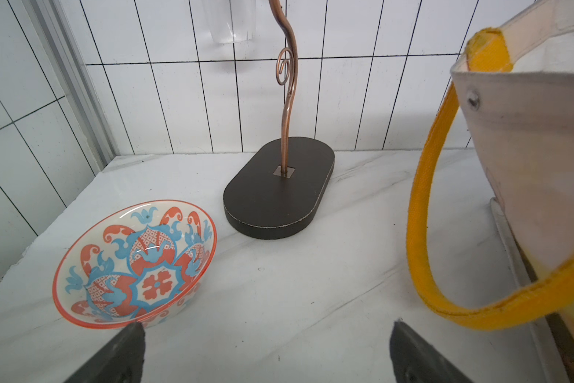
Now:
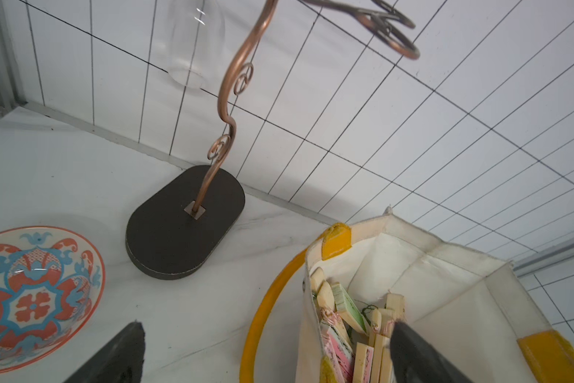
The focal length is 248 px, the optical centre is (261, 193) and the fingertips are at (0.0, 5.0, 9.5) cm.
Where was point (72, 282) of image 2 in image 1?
[187, 256]
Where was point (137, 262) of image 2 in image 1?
[243, 225]
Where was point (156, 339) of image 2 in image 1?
[293, 296]
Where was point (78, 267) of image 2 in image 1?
[188, 237]
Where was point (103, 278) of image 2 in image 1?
[214, 230]
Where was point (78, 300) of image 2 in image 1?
[197, 268]
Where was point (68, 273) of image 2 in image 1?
[181, 248]
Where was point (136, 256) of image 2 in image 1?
[241, 220]
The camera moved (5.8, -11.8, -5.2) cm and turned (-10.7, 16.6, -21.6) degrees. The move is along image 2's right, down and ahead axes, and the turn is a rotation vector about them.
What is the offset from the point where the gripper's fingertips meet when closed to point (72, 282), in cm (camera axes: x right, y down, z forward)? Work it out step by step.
In image 1: (187, 256)
Lens distortion: small
Corrected for the turn = (187, 256) rotated by (10.7, -16.6, 21.6) degrees = (90, 165)
Parallax in y = 165 - 282 = -117 px
Pixels from centre = 165 - 193 = -28 px
Depth = (focal length * move down - pixels from centre * move ahead) / parallax = (248 * (-11.8) - (-28) * (-5.2)) / (-117) = (-2926.4 - 145.6) / (-117) = -3072 / (-117) = 26.3 cm
Right of the camera ~ -20.2 cm
Down from the camera ~ 8.9 cm
From the fingertips = (right, down, depth) - fingertips = (-20.2, 8.9, 26.3) - (0.0, 5.0, 9.5) = (-20.2, 3.9, 16.8) cm
Between the fingers? no
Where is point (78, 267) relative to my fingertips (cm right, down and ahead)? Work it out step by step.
In image 1: (188, 237)
Lens distortion: small
Corrected for the turn = (188, 237) rotated by (10.7, -16.6, 21.6) degrees = (98, 145)
Parallax in y = 145 - 267 = -122 px
Pixels from centre = 145 - 193 = -48 px
Depth = (focal length * move down - pixels from centre * move ahead) / parallax = (248 * (-11.8) - (-48) * (-5.2)) / (-122) = (-2926.4 - 249.6) / (-122) = -3176 / (-122) = 26.0 cm
Right of the camera ~ -19.3 cm
Down from the camera ~ 7.3 cm
From the fingertips = (right, down, depth) - fingertips = (-19.3, 7.3, 26.0) - (0.0, 5.0, 9.5) = (-19.3, 2.3, 16.5) cm
Between the fingers? no
